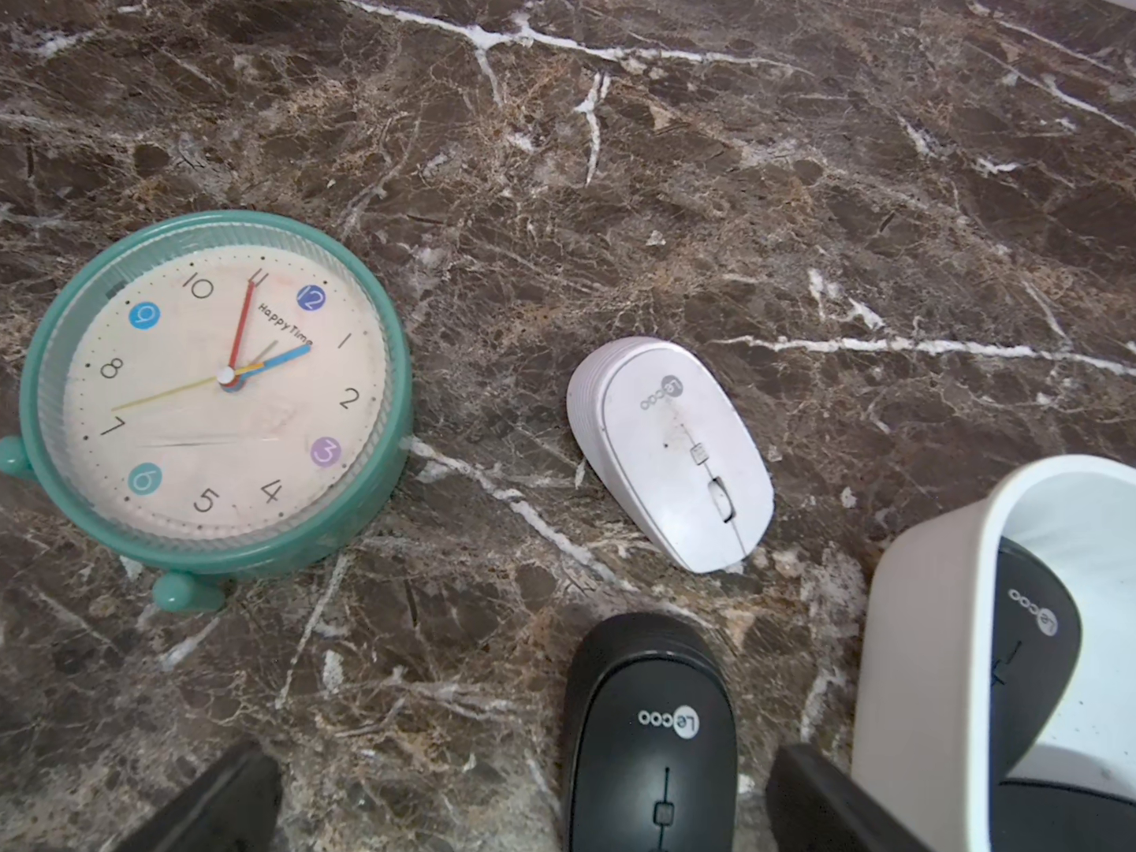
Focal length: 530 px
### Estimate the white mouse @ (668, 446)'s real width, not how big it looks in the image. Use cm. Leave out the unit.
5.9

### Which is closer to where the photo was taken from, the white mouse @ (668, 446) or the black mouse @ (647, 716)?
black mouse

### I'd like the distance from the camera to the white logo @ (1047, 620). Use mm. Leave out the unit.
196

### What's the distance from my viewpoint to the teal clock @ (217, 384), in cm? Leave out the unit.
18.7

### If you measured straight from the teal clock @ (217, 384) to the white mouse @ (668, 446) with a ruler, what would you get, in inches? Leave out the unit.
6.5

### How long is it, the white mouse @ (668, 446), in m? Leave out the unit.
0.097

